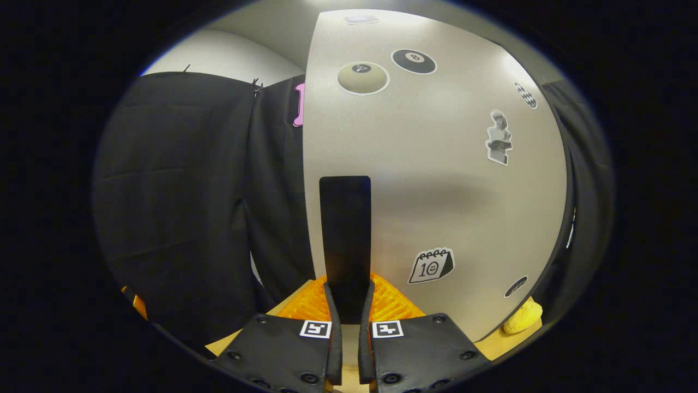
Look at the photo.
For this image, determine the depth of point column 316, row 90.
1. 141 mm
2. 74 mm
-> 1
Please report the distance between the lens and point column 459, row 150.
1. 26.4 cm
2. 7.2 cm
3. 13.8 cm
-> 3
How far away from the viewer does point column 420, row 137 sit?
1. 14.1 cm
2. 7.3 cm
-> 1
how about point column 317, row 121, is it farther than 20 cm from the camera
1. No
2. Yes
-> 1
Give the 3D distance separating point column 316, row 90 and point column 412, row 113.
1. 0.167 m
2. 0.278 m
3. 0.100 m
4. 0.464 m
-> 3
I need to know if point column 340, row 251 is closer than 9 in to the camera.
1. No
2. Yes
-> 2
